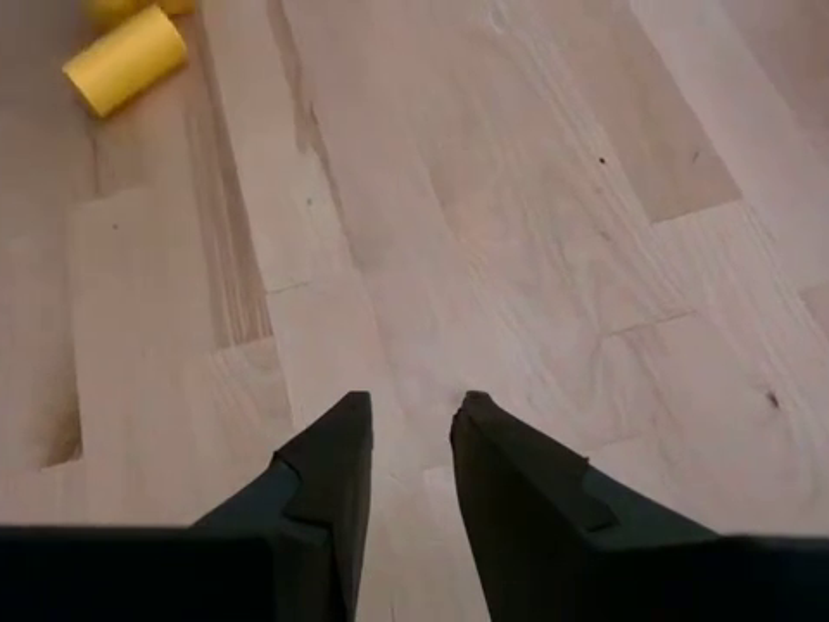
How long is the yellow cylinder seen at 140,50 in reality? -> I'd put the yellow cylinder seen at 140,50 at 0.060 m.
